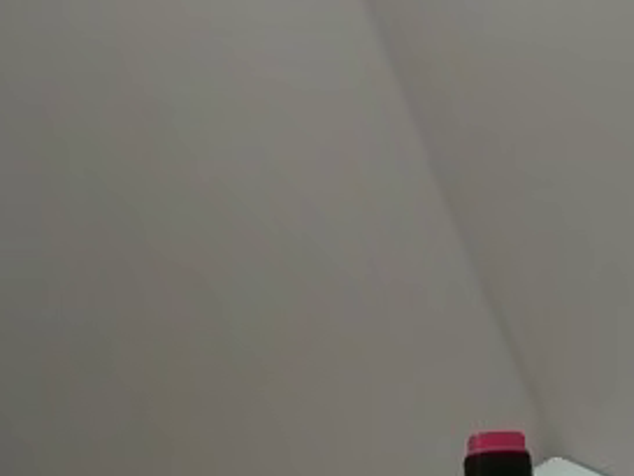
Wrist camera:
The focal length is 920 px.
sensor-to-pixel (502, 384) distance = 89.1 cm
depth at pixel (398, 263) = 86.3 cm
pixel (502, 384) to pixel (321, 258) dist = 22.3 cm
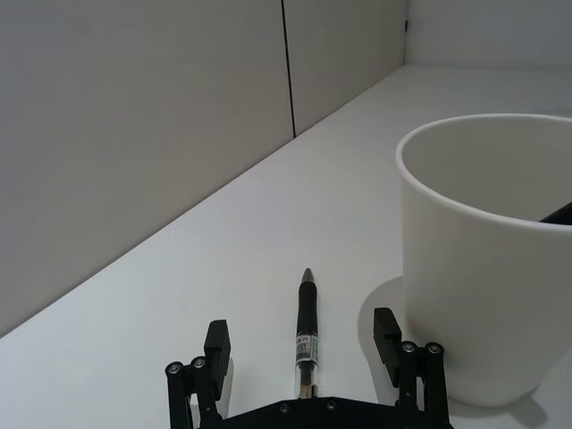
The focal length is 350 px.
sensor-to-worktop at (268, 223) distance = 30.7 cm
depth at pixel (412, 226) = 12.6 cm
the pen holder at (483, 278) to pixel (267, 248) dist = 18.9 cm
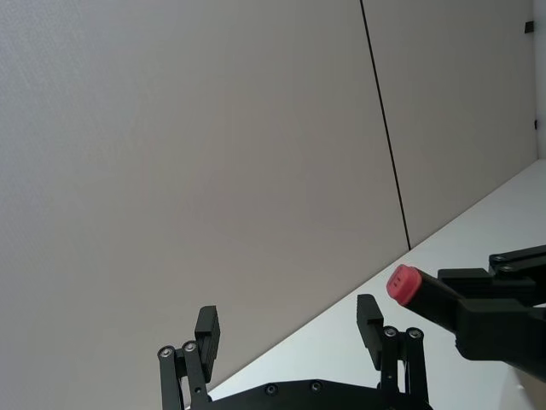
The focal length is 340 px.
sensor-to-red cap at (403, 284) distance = 13.5 cm
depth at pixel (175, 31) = 31.1 cm
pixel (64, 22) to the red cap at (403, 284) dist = 31.2 cm
